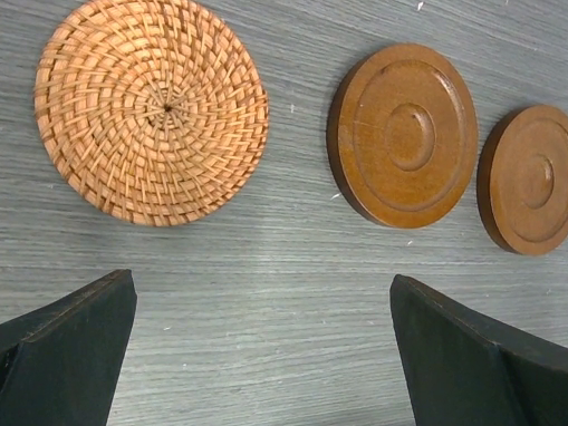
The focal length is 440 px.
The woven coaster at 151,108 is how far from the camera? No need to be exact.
Roughly 0.20 meters.
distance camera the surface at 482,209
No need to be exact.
0.31 meters or so.
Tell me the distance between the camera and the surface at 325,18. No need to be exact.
Depth: 0.24 meters.
